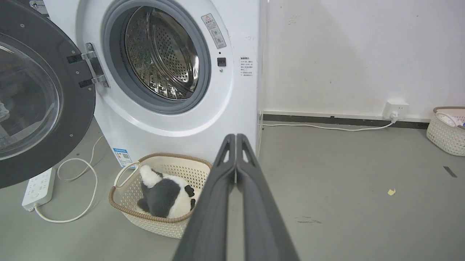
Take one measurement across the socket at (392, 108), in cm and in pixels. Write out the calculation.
Physical size ~ 11.3 cm
Opposite edges: (384, 108), (407, 110)
Apparent size = sqrt((407 - 384)**2 + (110 - 108)**2) = 23 px
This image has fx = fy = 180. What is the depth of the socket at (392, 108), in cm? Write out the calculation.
Distance = focal length * physical size / apparent size = 180 * 11.3 / 23 = 88.4 cm
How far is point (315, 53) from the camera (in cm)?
88.4
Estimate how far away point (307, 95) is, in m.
1.002
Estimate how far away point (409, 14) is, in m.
0.715
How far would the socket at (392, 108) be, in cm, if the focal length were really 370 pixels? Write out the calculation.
Distance = focal length * physical size / apparent size = 370 * 11.3 / 23 = 181.8 cm
